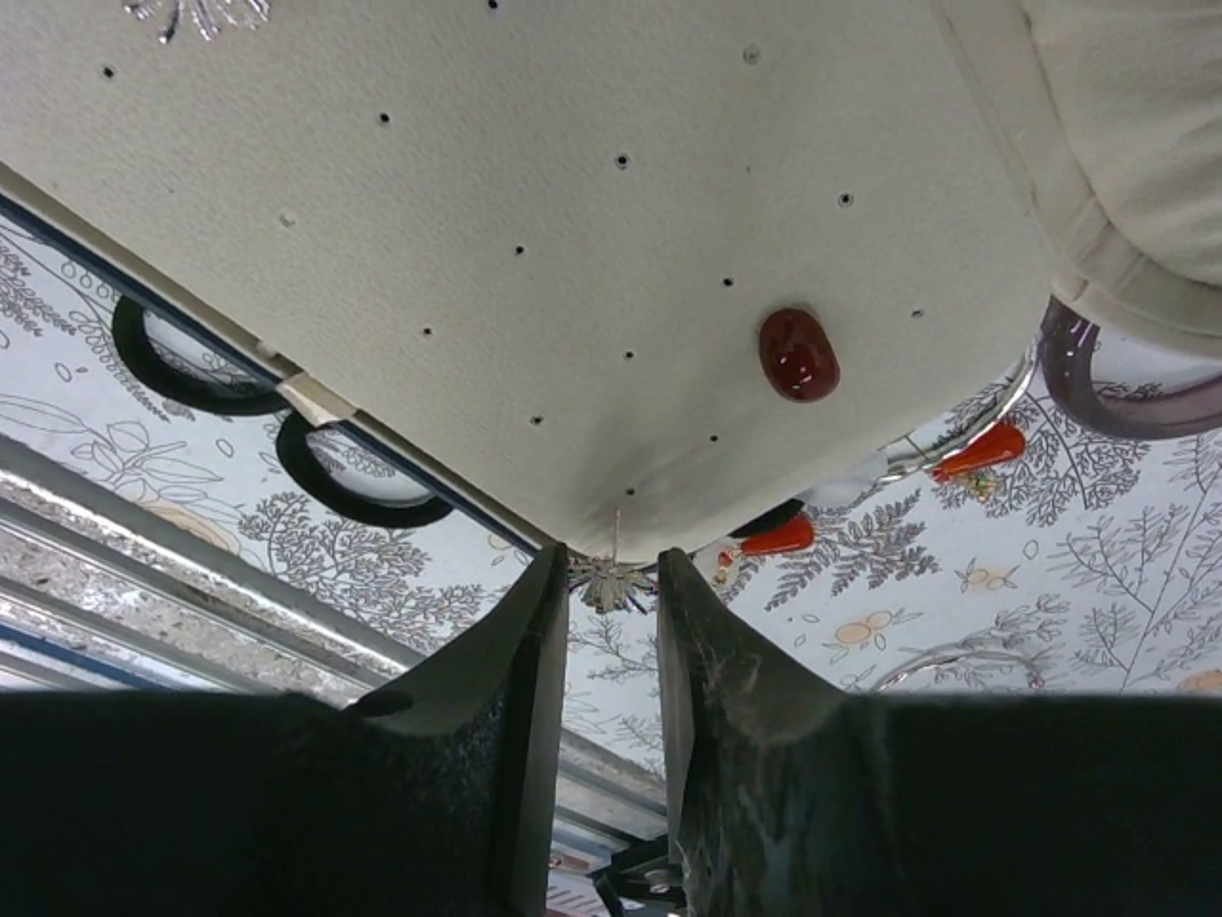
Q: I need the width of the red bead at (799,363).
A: 11 mm
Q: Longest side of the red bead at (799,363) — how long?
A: 16 mm
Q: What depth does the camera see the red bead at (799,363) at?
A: 122 mm
